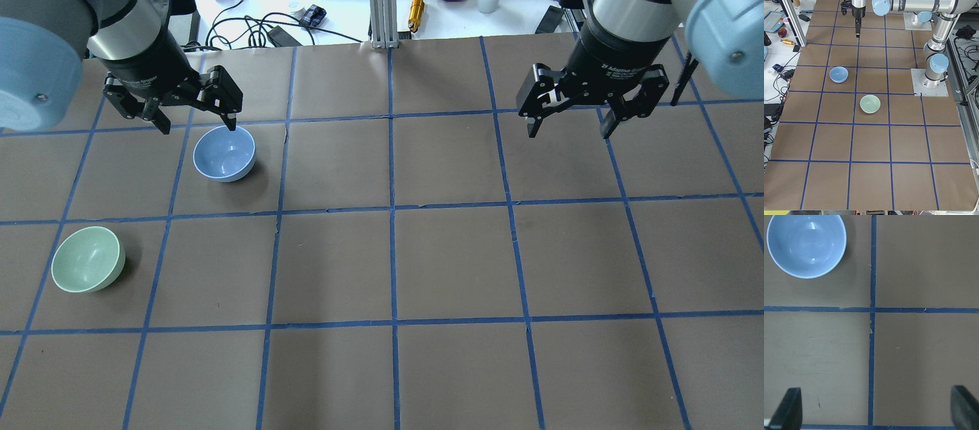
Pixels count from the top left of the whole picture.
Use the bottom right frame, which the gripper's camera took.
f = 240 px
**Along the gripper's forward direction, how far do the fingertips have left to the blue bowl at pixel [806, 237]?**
The blue bowl at pixel [806, 237] is 31.3 centimeters ahead.

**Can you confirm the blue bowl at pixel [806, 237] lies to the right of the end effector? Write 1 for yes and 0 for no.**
0

